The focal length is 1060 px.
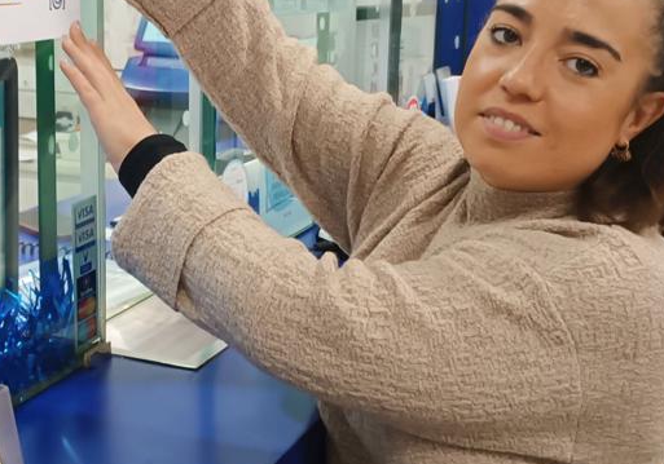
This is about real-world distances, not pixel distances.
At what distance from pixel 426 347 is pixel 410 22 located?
6.32 ft

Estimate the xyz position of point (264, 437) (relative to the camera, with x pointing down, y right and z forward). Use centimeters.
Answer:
(24, -8, 128)

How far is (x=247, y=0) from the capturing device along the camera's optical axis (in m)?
1.29

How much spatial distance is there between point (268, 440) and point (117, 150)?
0.40 metres

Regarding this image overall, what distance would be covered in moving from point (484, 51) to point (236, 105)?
32 cm

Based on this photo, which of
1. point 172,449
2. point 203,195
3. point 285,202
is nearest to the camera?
point 203,195

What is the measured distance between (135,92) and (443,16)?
4.73ft

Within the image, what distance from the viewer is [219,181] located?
1088 mm

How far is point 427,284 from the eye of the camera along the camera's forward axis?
105 centimetres

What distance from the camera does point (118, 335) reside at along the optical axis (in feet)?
5.21

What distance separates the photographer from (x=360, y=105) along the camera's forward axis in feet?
4.56

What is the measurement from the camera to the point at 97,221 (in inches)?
58.8

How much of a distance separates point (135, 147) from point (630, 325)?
1.70ft

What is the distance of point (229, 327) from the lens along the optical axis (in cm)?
102

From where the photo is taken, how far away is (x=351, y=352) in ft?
3.28

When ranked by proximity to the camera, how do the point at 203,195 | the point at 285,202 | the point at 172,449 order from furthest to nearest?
the point at 285,202
the point at 172,449
the point at 203,195

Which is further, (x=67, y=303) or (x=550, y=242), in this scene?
(x=67, y=303)

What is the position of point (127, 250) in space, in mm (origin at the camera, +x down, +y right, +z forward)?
(19, -207, 1064)

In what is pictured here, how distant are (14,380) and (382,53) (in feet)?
5.12

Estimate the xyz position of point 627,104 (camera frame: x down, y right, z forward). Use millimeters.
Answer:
(-139, 312, 1182)

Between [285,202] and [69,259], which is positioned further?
[285,202]

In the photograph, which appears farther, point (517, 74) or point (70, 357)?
point (70, 357)

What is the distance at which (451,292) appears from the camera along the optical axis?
1045 mm
